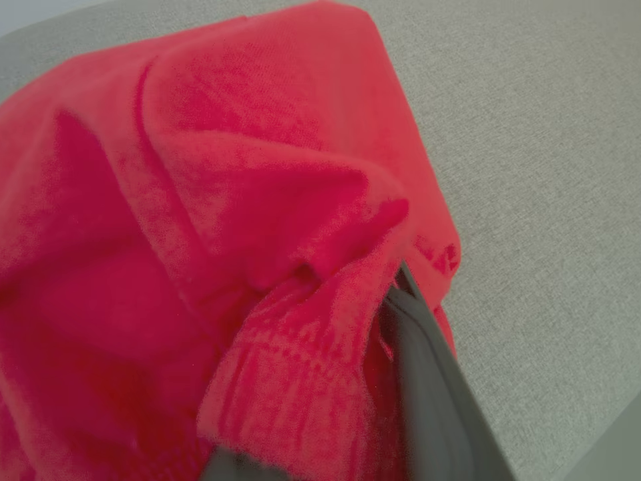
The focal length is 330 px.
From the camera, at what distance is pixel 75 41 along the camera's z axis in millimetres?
165

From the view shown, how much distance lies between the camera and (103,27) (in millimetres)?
166

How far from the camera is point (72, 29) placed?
16.6cm

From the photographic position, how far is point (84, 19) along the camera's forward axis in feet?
0.549
